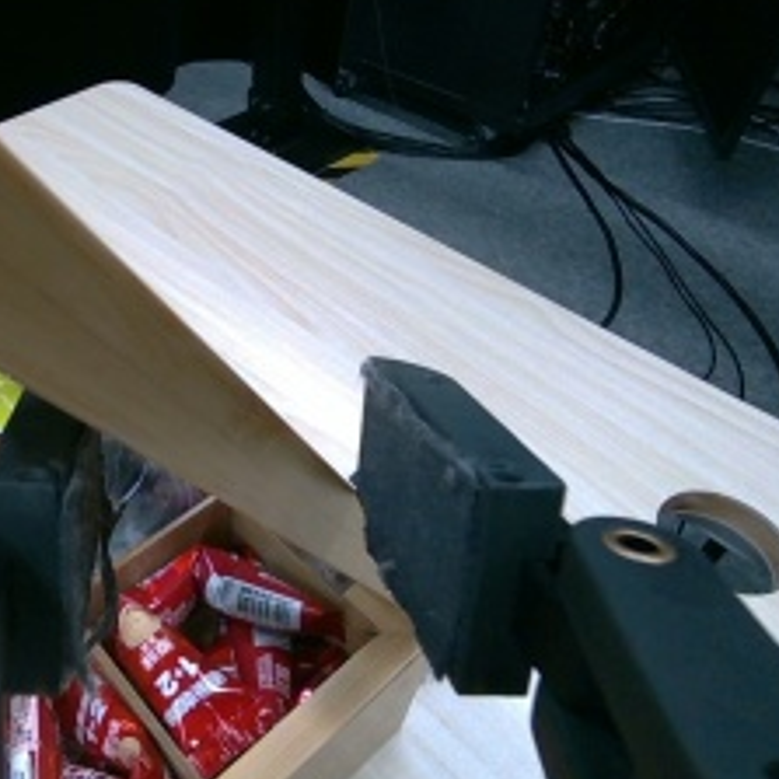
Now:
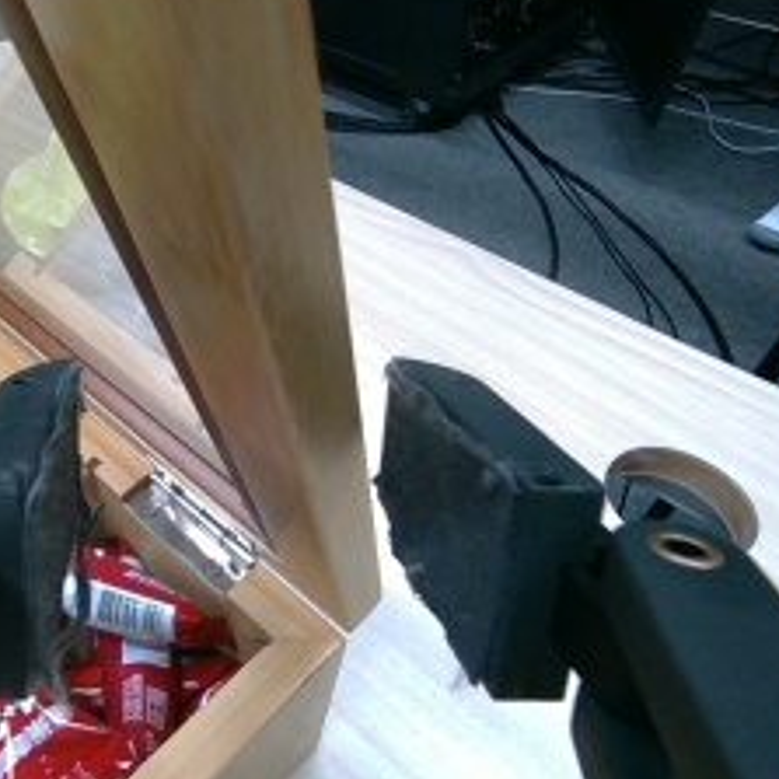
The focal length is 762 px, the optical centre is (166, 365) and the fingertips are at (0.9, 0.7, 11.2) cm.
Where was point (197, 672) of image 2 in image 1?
[309, 657]
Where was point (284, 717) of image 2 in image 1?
[387, 694]
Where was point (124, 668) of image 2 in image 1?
[256, 649]
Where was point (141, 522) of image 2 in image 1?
[267, 531]
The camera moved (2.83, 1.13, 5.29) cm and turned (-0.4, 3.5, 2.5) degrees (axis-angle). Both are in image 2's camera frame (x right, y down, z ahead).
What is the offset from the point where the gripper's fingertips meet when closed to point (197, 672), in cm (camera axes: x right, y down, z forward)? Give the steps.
In image 1: (309, 657)
Lens distortion: small
Without the rotation = (309, 657) rotated by (0.4, -3.5, -2.5) degrees = (273, 643)
Disparity in x = 273 - 197 = 76 px
Pixels from centre = 273 - 166 = 107 px
Depth = (focal length · move right - pixels from centre · move ahead) / disparity = (762 · 2.83 - 107 · 5.29) / 76 = (2156.46 - 566.03) / 76 = 1590.43 / 76 = 20.9 cm
Right of the camera = (x - centre x) · depth / focal length = (197 - 166) · 20.9 / 762 = 0.9 cm
Down from the camera = (y - centre y) · depth / focal length = (672 - 365) · 20.9 / 762 = 8.4 cm
Offset = (right, down, depth) - fingertips = (0.9, 8.4, 20.9) - (0.9, 0.7, 11.2) = (0.0, 7.7, 9.7) cm
Between the fingers? no
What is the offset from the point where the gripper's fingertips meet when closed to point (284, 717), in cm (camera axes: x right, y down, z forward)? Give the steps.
In image 1: (387, 694)
Lens distortion: small
Without the rotation = (387, 694) rotated by (0.4, -3.5, -2.5) degrees = (350, 674)
Disparity in x = 350 - 284 = 66 px
Pixels from centre = 350 - 166 = 184 px
Depth = (focal length · move right - pixels from centre · move ahead) / disparity = (762 · 2.83 - 184 · 5.29) / 66 = (2156.46 - 973.36) / 66 = 1183.1 / 66 = 17.9 cm
Right of the camera = (x - centre x) · depth / focal length = (284 - 166) · 17.9 / 762 = 2.8 cm
Down from the camera = (y - centre y) · depth / focal length = (717 - 365) · 17.9 / 762 = 8.3 cm
Offset = (right, down, depth) - fingertips = (2.8, 8.3, 17.9) - (0.9, 0.7, 11.2) = (1.9, 7.6, 6.7) cm
Between the fingers? no
